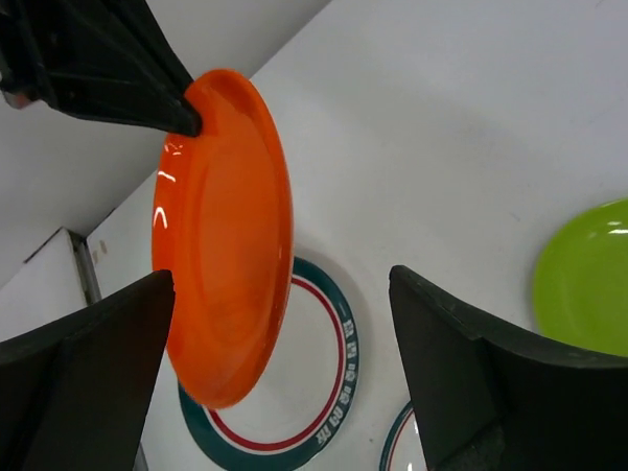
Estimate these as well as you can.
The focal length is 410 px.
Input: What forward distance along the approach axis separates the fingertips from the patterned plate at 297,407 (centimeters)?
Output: 2.6
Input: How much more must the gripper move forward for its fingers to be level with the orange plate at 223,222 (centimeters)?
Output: 4.2
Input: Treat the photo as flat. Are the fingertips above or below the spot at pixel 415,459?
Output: above
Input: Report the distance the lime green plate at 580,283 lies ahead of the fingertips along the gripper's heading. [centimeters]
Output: 7.3
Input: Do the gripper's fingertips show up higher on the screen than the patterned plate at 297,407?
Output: yes
